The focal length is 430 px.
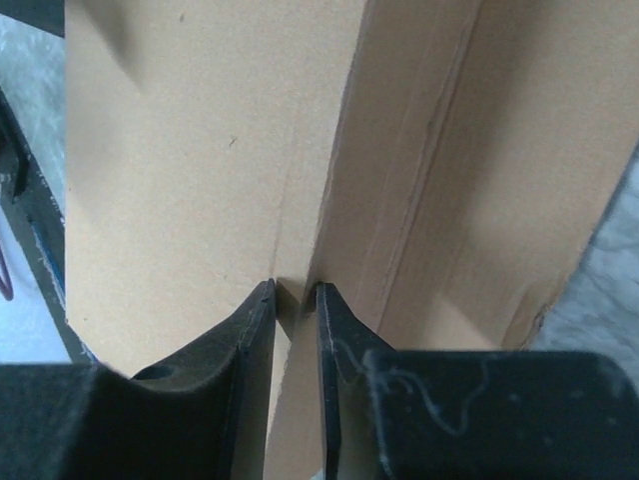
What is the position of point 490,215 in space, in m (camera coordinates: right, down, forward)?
(0.059, -0.008, 0.149)

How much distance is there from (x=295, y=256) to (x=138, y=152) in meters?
0.097

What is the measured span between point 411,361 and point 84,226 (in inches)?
9.55

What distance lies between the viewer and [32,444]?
2.9cm

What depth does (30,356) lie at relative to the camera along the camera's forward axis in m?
0.552

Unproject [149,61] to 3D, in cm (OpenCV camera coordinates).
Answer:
(-6.8, -7.1, 17.0)

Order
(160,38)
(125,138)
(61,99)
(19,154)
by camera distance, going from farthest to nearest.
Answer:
(19,154) → (61,99) → (125,138) → (160,38)

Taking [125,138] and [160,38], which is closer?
[160,38]

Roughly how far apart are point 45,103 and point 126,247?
0.934 feet

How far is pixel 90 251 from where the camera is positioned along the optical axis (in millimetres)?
235

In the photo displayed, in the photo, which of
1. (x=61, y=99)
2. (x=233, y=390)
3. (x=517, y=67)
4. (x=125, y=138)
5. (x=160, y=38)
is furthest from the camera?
(x=61, y=99)

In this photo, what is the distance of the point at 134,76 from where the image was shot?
0.179 metres

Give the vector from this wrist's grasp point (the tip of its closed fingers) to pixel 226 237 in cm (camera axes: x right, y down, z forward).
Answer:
(-2.7, -1.9, 0.9)

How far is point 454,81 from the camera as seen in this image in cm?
14.4

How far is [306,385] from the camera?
0.490 ft

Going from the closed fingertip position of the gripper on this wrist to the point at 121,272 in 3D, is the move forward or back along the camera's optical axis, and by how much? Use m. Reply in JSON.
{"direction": "forward", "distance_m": 0.066}

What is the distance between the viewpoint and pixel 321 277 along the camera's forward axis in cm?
13.9

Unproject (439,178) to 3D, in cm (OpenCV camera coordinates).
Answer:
(4.3, -2.2, 15.4)

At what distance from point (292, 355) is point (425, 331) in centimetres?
5.7

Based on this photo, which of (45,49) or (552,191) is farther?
(45,49)

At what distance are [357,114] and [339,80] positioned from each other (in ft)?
0.035

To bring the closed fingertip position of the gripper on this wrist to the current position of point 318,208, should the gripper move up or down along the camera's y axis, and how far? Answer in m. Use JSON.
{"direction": "up", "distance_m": 0.027}

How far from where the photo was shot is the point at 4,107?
0.474m

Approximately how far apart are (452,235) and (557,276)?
3.6cm

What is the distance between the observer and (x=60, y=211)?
419mm

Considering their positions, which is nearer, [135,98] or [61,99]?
[135,98]

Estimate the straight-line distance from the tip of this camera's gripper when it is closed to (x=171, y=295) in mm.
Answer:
70
